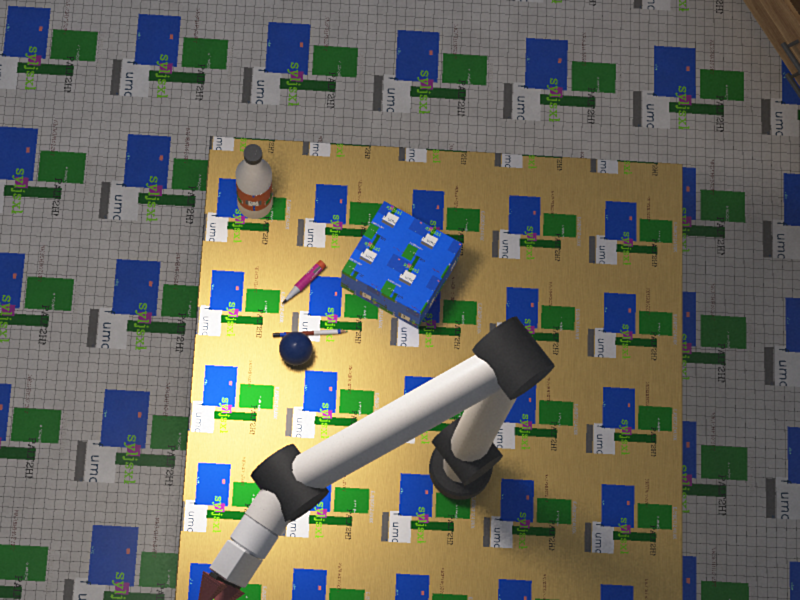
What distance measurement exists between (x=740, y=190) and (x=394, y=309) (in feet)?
3.793

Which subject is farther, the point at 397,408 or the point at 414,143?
the point at 414,143

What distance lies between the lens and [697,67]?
4.388 metres

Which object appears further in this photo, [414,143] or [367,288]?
[414,143]

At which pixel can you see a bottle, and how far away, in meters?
(254, 184), 3.370 meters

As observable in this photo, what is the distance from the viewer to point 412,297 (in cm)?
339.6

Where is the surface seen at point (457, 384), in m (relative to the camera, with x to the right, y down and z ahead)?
(0.079, 0.117, 2.834)

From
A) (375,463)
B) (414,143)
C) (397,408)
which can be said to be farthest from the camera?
(414,143)

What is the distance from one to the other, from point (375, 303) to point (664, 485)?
0.570 meters

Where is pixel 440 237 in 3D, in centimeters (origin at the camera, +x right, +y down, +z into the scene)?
(6.8, -10.4, 343.1)

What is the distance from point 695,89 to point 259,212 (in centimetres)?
127.6

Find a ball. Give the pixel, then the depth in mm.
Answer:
[295, 348], 3390 mm

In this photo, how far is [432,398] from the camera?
9.344ft

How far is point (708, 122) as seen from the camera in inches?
171.30

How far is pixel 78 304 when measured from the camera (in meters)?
4.155

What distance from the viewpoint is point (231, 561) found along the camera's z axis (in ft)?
9.529

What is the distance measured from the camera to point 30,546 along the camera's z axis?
4.001 m

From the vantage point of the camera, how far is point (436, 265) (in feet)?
11.206

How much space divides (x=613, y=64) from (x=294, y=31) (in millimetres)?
683
